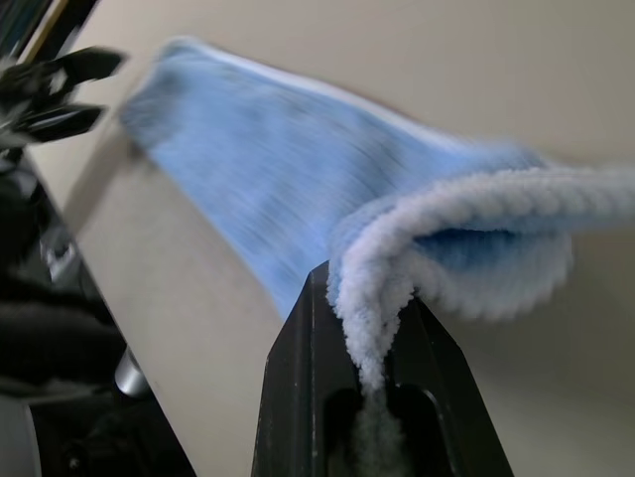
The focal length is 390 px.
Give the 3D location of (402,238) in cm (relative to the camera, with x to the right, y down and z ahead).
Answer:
(1.5, 0.0, 6.7)

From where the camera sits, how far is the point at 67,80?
1.268 ft

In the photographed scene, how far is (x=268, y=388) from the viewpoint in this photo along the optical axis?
0.061 meters

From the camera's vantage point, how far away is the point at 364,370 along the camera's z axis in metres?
0.060

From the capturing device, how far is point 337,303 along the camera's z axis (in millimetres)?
65

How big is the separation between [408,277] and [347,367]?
1.9 cm

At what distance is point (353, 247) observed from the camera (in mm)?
69

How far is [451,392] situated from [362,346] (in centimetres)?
1.5

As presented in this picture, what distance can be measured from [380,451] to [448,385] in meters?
0.014

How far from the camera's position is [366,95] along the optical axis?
23.3 cm

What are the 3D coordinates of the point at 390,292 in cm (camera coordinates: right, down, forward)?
(1.3, 0.9, 6.6)

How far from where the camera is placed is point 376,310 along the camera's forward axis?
0.208 ft

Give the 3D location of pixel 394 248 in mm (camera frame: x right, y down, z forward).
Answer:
(14, 2, 67)

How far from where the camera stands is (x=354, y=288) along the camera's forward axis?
0.212ft

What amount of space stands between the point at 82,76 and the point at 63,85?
0.021 m

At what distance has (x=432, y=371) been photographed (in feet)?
0.196
